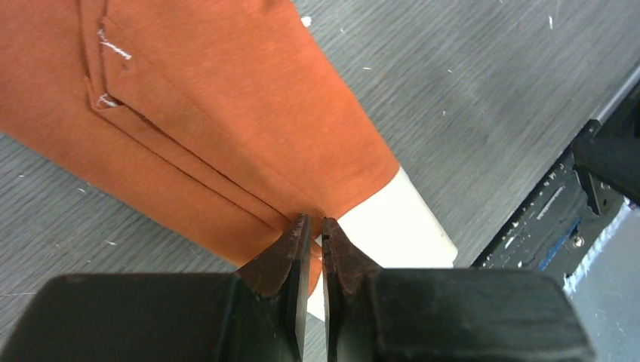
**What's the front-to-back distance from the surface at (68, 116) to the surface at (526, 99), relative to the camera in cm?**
11.8 cm

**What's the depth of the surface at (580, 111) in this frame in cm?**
25.5 cm

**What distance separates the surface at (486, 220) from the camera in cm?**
22.7 cm

